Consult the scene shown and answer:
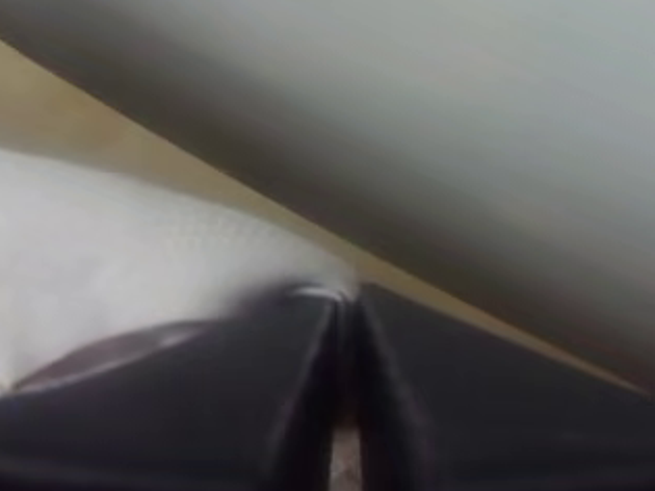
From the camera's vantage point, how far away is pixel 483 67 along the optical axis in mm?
304

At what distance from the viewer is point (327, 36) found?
0.34 m

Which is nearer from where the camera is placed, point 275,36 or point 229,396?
point 229,396

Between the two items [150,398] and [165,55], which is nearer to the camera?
[150,398]

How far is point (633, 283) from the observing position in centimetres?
34.4

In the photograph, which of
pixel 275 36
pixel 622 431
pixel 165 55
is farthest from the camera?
pixel 165 55

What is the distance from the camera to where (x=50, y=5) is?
429mm

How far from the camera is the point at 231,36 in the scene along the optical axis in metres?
0.37

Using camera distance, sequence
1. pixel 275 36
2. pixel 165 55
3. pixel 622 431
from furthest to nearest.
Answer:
pixel 165 55
pixel 275 36
pixel 622 431

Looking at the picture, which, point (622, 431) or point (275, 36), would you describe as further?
point (275, 36)

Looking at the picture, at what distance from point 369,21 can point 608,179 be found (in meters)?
0.13

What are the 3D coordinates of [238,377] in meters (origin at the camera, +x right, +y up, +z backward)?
(-0.008, -0.013, -0.067)

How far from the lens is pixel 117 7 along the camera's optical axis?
0.40m

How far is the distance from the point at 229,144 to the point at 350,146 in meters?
0.09

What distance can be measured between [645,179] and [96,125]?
24.0cm

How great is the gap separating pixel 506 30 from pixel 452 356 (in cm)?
24.8

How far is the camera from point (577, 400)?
5.6 cm

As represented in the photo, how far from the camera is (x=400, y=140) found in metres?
0.36

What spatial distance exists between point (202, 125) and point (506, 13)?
209 mm

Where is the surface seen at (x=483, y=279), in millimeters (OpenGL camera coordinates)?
(86, -20, -393)

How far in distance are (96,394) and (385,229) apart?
1.147 feet

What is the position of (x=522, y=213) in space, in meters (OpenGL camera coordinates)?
(0.097, 0.015, -0.348)

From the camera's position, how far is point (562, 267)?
0.36 metres
